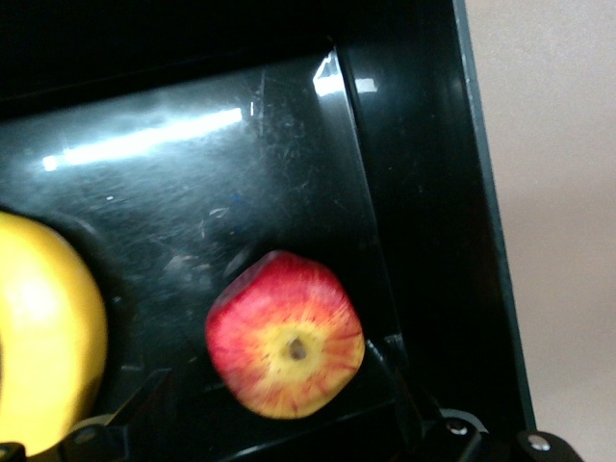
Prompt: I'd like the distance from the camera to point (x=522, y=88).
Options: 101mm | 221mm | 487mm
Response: 221mm

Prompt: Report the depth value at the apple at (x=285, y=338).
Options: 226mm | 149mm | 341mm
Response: 149mm

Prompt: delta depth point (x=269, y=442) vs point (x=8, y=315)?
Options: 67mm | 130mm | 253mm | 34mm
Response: 67mm

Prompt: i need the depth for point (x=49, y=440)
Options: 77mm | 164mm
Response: 164mm

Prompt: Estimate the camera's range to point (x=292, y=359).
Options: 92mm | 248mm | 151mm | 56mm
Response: 151mm

